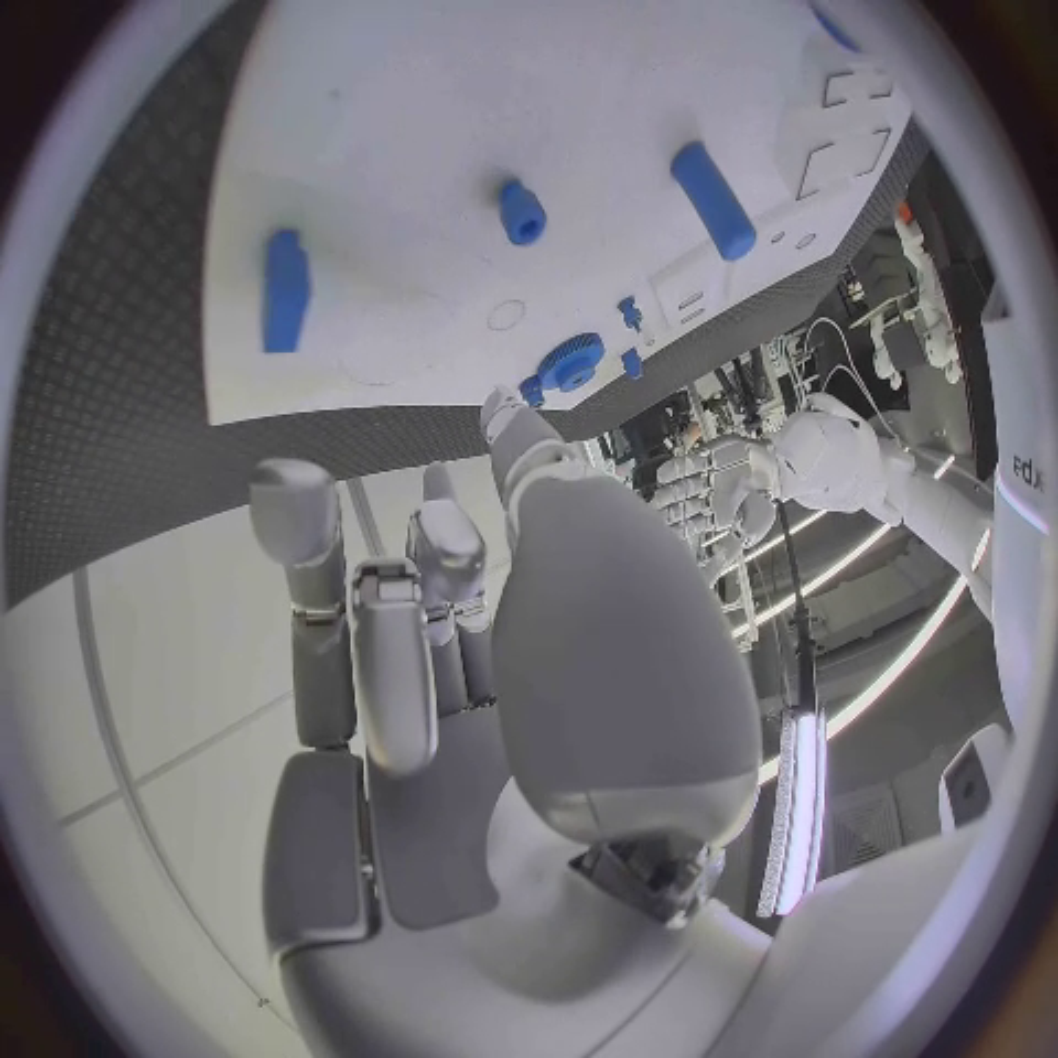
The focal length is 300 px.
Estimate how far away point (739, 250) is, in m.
0.073
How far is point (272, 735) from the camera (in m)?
0.858
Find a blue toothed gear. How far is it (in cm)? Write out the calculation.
Position in the image: (571, 364)
Edges: (541, 385), (603, 343)
Apparent span = sqrt((603 - 541)**2 + (385 - 343)**2) = 75 px
Physical span ~ 6.1 cm
Depth = focal length * physical span / apparent span = 300 * 6.1 / 75 = 24.4 cm
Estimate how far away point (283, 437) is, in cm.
15.7
